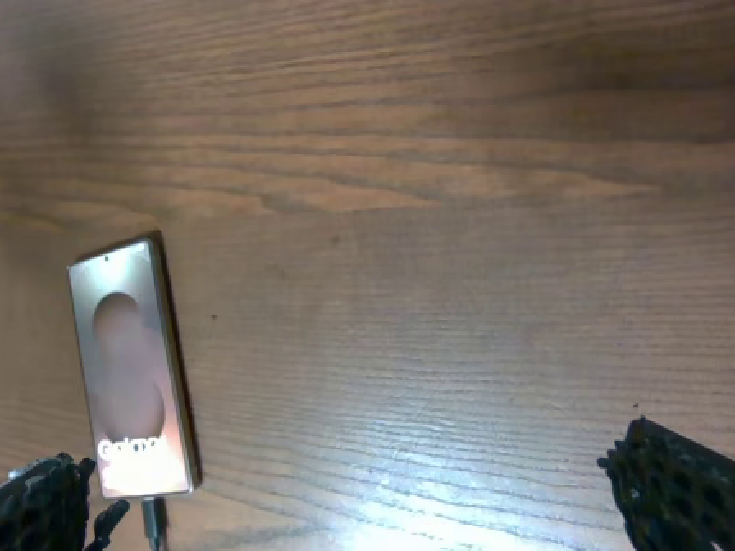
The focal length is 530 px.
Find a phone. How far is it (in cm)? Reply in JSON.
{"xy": [118, 277], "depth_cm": 34.8}
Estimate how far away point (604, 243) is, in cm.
25.4
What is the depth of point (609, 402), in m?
0.25
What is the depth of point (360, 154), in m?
0.30
